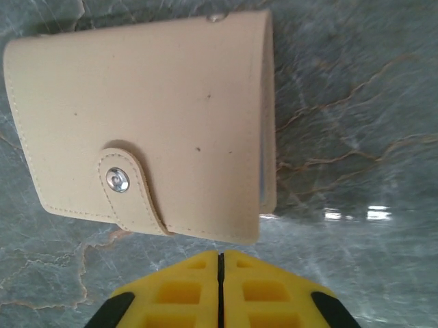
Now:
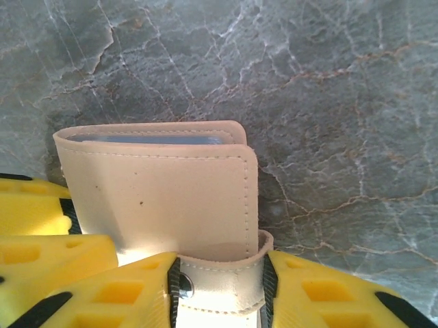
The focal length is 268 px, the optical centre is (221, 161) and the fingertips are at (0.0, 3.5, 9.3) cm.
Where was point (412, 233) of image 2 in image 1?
[352, 134]
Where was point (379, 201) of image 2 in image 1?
[319, 110]
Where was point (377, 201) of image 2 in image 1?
[317, 109]
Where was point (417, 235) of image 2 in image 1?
[356, 135]
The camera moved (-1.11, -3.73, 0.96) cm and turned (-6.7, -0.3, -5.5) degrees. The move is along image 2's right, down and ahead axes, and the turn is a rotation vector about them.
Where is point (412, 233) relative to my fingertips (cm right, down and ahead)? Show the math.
Same point in image 1: (352, 134)
Lens distortion: small
With the camera's turn undone = (352, 134) rotated by (6.7, 0.3, 5.5) degrees = (359, 115)
Shift in y = 115 − 233 = -118 px
Pixels from centre = 115 − 161 = -46 px
Depth = (focal length × move down − pixels from centre × move ahead) ÷ shift = (268 × (-3.73) − (-46) × 0.96) ÷ (-118) = (-999.64 − (-44.16)) ÷ (-118) = -955.48 ÷ (-118) = 8.1 cm
Right of the camera = (x − centre x) × depth ÷ focal length = (412 − 221) × 8.1 ÷ 268 = 5.8 cm
Down from the camera = (y − centre y) × depth ÷ focal length = (233 − 161) × 8.1 ÷ 268 = 2.2 cm
Offset = (right, down, depth) − fingertips = (5.8, 2.2, 8.1) − (0.0, 3.5, 9.3) = (5.8, -1.3, -1.2) cm
Would closing now pinch that exact spot? no
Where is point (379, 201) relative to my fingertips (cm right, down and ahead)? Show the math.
Same point in image 1: (319, 110)
Lens distortion: small
With the camera's turn undone = (319, 110) rotated by (6.7, 0.3, 5.5) degrees = (329, 87)
Shift in y = 87 − 201 = -114 px
Pixels from centre = 87 − 161 = -74 px
Depth = (focal length × move down − pixels from centre × move ahead) ÷ shift = (268 × (-3.73) − (-74) × 0.96) ÷ (-114) = (-999.64 − (-71.04)) ÷ (-114) = -928.6 ÷ (-114) = 8.1 cm
Right of the camera = (x − centre x) × depth ÷ focal length = (379 − 221) × 8.1 ÷ 268 = 4.8 cm
Down from the camera = (y − centre y) × depth ÷ focal length = (201 − 161) × 8.1 ÷ 268 = 1.2 cm
Offset = (right, down, depth) − fingertips = (4.8, 1.2, 8.1) − (0.0, 3.5, 9.3) = (4.8, -2.3, -1.2) cm
Would closing now pinch that exact spot? no
